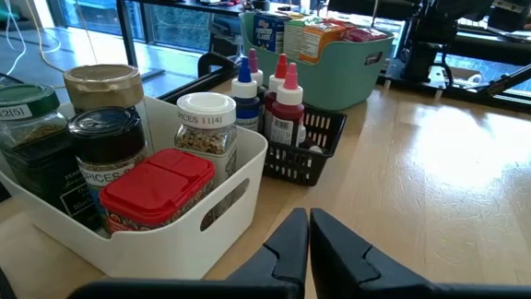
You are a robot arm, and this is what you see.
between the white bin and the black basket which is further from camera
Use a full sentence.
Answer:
Depth comparison of the white bin and the black basket: the farther is the black basket.
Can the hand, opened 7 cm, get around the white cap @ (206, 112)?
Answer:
yes
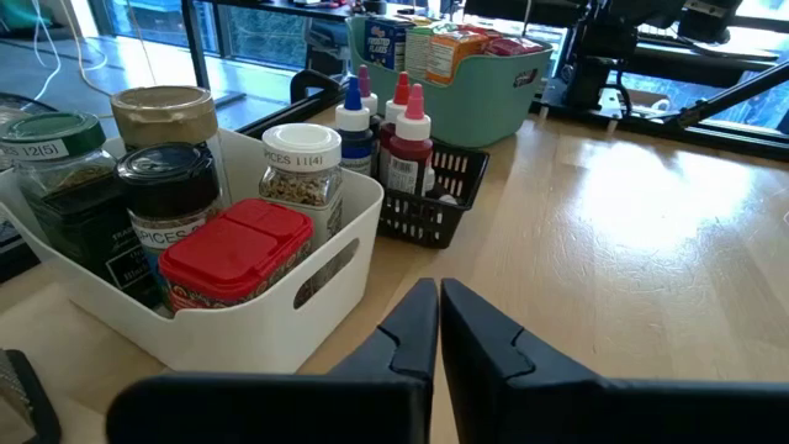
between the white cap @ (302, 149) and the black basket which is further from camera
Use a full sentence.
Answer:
Depth comparison of the white cap @ (302, 149) and the black basket: the farther is the black basket.
